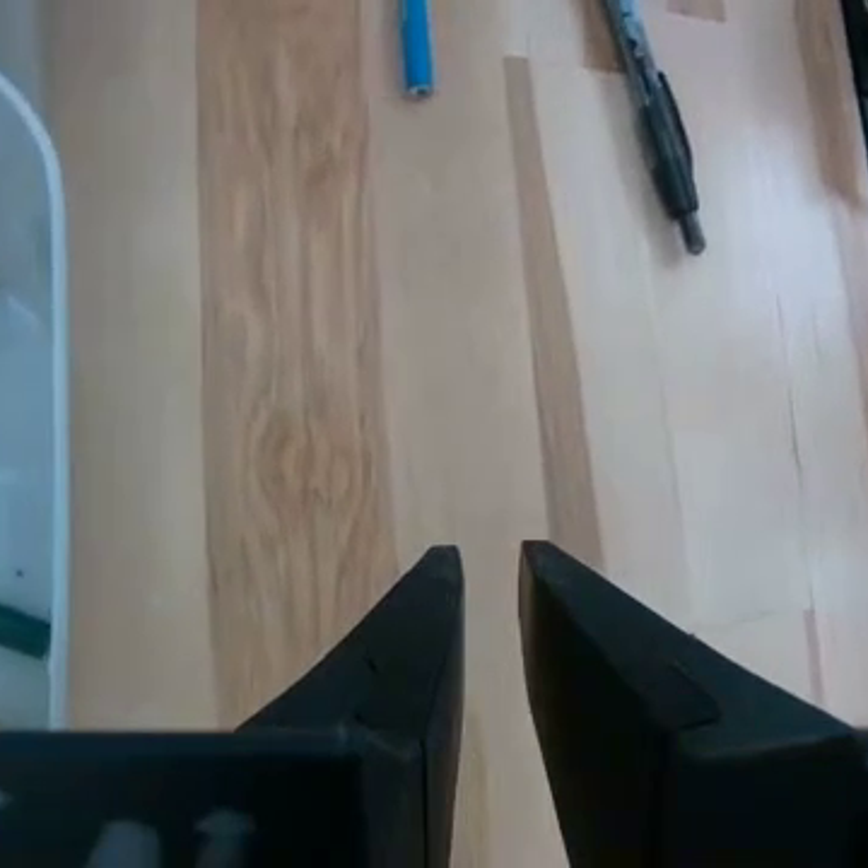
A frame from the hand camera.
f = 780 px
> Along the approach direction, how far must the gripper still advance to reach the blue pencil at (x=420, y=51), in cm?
15.1 centimeters
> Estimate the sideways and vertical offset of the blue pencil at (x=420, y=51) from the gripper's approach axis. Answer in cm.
left by 0.9 centimeters and up by 8.4 centimeters
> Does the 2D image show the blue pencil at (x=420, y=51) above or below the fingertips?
above
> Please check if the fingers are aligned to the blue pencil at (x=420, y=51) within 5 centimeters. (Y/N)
N
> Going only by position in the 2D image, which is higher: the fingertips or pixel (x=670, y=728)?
the fingertips
